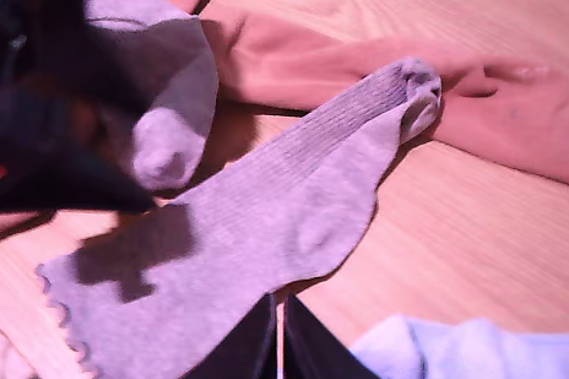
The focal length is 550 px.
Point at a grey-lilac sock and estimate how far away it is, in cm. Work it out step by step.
Position in the image: (148, 298)
Edges: (72, 347), (390, 162)
Size in the image = √((390 − 72)² + (347 − 162)²) = 368 px
Real size ≈ 18.5 cm
Depth = focal length × real size / size in the image = 550 × 18.5 / 368 = 27.6 cm
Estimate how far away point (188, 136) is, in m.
0.274
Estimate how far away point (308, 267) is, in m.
0.279
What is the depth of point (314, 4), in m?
0.374
